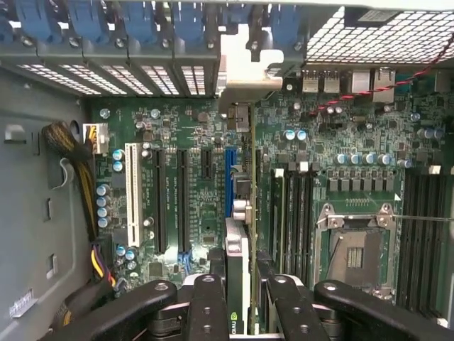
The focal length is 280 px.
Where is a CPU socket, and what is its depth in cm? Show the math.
Location: (355, 255)
Edge pixels: (314, 247), (394, 251)
Size in the image = √((394 − 314)² + (251 − 247)²) = 80 px
Actual size ≈ 7.7 cm
Distance from the camera = focal length × actual size / size in the image = 280 × 7.7 / 80 = 26.9 cm
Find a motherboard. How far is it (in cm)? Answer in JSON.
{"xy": [191, 141], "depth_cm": 24.0}
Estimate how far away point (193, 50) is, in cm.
12.8
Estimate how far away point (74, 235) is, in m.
0.22
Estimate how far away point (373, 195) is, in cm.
25.3
